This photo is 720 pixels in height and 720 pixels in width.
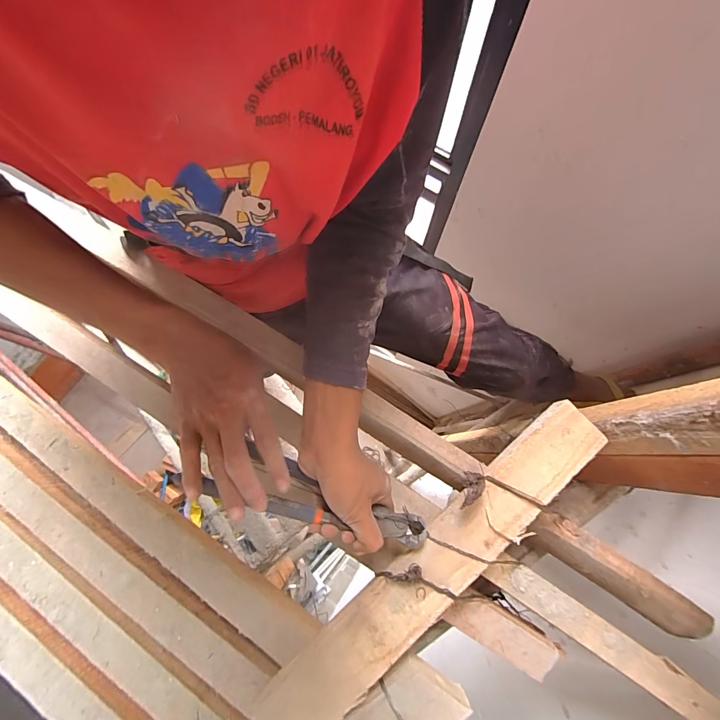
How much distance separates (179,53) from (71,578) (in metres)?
0.473

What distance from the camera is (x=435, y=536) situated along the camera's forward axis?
349 mm

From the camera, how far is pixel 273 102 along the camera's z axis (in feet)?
0.622

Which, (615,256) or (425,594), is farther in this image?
(615,256)

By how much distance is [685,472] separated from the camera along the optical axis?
11.98 inches

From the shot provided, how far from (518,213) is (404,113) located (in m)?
0.694

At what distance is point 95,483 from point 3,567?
0.364 feet

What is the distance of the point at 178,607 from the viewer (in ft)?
1.170

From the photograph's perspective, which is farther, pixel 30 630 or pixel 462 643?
pixel 462 643

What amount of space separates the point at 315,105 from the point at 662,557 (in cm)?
76.4

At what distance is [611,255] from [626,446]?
65.0 centimetres

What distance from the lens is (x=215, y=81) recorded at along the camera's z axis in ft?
0.561

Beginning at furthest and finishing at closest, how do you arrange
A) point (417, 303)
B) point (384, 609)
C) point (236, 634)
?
point (417, 303) → point (236, 634) → point (384, 609)

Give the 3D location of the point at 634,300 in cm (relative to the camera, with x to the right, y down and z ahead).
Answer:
(61.9, -13.5, 83.2)

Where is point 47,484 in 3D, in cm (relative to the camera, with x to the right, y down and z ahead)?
(-36.3, 14.4, 40.5)

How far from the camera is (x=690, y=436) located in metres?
0.282

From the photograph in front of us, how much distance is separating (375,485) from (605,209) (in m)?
0.818

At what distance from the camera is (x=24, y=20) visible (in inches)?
5.30

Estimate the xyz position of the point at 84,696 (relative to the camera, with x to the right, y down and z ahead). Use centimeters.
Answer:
(-26.2, 31.9, 33.2)

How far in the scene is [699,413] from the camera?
27.3 cm

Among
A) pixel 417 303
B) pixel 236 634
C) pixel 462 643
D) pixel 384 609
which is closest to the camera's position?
pixel 384 609

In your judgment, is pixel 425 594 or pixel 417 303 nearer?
pixel 425 594

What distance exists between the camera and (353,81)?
18.7 cm
